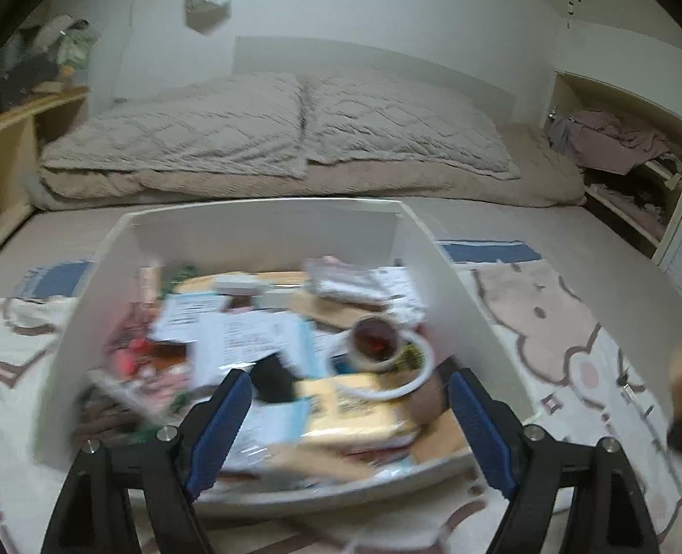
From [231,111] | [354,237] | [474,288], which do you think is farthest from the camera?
[231,111]

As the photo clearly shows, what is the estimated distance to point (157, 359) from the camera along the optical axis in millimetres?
192

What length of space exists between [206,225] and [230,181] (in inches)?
13.49

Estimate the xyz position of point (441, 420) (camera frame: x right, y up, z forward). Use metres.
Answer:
(0.074, -0.105, 0.190)

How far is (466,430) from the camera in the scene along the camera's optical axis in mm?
85

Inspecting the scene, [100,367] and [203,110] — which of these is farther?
[203,110]

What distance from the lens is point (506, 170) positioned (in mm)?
771

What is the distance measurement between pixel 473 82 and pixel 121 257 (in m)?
1.272

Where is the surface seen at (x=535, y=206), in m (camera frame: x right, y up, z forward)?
(0.641, 0.243, 0.808)

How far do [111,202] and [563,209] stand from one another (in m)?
1.399

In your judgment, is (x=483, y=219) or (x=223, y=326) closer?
(x=223, y=326)

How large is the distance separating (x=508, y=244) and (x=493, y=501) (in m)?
0.509

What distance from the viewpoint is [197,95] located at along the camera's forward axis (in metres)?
0.616

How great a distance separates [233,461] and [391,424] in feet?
0.319

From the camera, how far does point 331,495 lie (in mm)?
98

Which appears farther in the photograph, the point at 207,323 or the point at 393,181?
the point at 393,181

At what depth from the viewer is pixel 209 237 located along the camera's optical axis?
290 mm

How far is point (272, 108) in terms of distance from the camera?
2.046 ft

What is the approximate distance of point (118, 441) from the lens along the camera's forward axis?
0.120 m

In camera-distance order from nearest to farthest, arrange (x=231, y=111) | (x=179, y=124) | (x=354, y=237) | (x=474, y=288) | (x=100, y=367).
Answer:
(x=100, y=367)
(x=354, y=237)
(x=474, y=288)
(x=179, y=124)
(x=231, y=111)

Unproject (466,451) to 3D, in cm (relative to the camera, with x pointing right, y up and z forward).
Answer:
(5.9, -8.1, 11.2)

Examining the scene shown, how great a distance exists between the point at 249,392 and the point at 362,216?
0.243 meters

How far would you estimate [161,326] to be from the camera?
20.9 centimetres
